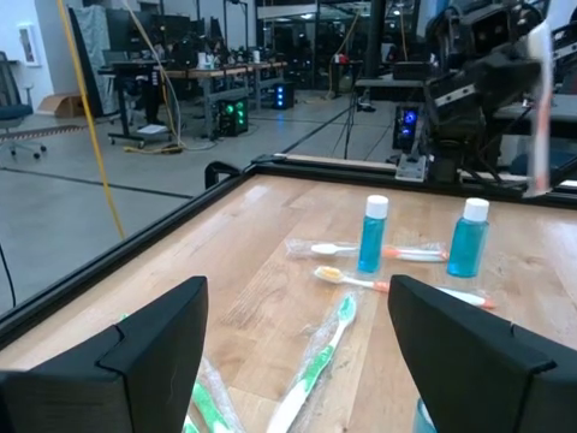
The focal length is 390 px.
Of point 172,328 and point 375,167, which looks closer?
point 172,328

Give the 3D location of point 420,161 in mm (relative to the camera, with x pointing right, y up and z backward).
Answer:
(261, 109, -801)

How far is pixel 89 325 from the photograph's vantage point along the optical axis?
0.37 m

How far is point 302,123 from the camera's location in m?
4.56

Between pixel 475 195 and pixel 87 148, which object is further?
pixel 87 148

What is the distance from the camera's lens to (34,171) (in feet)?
11.24

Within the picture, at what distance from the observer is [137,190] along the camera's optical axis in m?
2.94

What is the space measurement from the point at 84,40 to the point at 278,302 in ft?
14.57

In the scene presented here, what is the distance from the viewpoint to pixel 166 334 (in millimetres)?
72

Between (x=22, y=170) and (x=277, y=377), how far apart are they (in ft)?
13.40

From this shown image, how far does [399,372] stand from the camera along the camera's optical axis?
0.33m

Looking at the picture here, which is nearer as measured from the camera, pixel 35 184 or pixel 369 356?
pixel 369 356

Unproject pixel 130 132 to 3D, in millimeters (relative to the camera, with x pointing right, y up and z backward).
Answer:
(-1741, 917, -4158)

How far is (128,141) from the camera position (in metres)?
4.27

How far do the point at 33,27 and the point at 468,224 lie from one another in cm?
561.9

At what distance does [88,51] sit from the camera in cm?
388.5

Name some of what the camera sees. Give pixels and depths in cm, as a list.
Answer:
- wrapped pink-white toothbrush [537, 108]: 43.2 cm

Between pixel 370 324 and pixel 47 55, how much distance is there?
5541 millimetres
